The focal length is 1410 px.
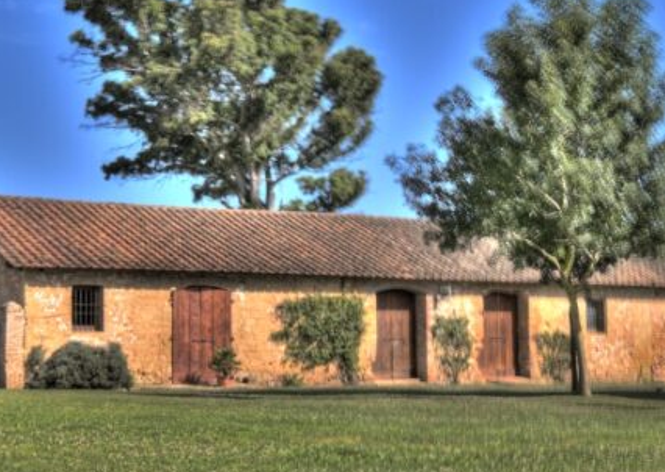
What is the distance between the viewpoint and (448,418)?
24699 mm

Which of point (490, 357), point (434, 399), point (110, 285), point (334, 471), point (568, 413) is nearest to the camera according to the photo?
point (334, 471)

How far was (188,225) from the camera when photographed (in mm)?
42643

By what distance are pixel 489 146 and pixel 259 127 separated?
2237 centimetres

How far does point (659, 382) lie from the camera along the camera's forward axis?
157 feet

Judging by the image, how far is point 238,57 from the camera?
2136 inches

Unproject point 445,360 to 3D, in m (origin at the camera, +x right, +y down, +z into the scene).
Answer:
(3.52, 3.86, 44.12)

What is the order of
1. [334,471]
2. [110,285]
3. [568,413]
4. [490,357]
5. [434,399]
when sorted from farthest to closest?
[490,357]
[110,285]
[434,399]
[568,413]
[334,471]

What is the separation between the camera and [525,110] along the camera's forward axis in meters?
35.1

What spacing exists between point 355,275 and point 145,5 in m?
17.7

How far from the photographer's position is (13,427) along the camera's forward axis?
2115 cm

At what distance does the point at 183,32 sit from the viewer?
55178 millimetres

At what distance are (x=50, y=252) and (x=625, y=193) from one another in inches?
595

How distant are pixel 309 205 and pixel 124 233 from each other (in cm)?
1852

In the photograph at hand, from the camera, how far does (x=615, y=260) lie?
120 ft

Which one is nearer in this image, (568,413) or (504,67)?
(568,413)

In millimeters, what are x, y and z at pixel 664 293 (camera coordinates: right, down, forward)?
(11452, 1972, 49223)

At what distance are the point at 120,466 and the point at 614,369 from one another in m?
33.7

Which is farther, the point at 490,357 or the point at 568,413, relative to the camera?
the point at 490,357

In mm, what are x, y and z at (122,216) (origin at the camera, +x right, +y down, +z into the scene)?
(-6278, -583, 42120)

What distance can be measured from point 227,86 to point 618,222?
25075 millimetres

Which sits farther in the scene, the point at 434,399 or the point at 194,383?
the point at 194,383

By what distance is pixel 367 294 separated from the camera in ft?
141
